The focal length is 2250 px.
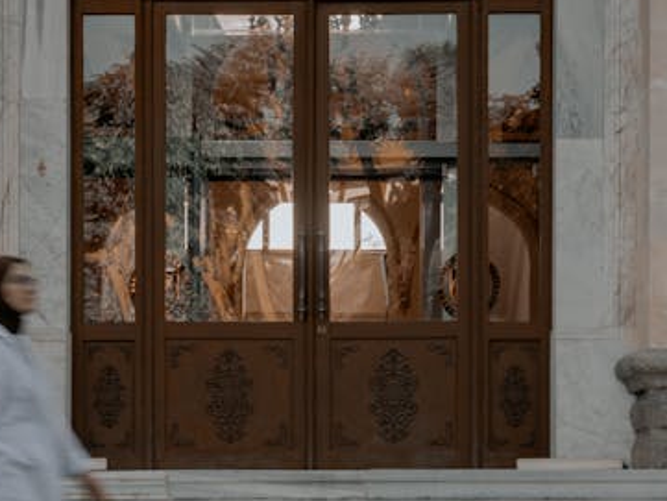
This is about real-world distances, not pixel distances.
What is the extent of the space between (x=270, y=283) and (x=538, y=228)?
2039mm

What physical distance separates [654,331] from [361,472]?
2239mm

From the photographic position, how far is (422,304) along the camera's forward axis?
55.2ft

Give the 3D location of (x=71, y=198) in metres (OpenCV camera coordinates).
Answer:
(-1.95, -0.38, 16.69)

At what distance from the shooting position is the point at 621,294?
16.3m

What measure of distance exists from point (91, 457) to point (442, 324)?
2773 millimetres

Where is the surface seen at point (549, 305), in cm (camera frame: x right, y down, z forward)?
(160, 41, 1664)

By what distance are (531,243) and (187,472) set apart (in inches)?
125

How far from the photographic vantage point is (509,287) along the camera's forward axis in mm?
16795

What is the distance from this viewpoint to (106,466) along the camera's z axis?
16212 millimetres

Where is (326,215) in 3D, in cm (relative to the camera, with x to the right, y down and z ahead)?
(-6, -26, 1681)

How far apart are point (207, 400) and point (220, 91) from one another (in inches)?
91.1

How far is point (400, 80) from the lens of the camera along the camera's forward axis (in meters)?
16.9

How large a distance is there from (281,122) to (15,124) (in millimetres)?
1993

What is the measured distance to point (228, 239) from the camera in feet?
55.2

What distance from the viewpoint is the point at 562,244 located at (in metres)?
16.4

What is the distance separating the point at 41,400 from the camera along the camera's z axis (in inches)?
387

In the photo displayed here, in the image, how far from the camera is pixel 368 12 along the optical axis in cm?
1695
